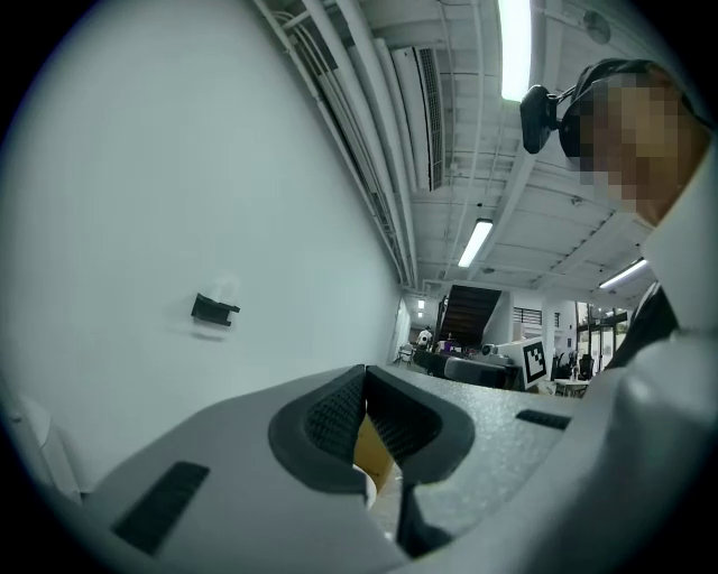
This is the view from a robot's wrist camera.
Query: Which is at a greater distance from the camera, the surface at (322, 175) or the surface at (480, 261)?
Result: surface at (480, 261)
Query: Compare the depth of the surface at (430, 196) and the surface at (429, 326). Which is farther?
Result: surface at (429, 326)
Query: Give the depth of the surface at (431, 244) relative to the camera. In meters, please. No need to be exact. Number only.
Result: 2.9
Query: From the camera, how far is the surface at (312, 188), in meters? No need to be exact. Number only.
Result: 1.1
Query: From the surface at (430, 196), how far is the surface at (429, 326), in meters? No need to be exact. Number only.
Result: 4.8
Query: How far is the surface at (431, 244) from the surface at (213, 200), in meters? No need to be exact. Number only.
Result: 3.1
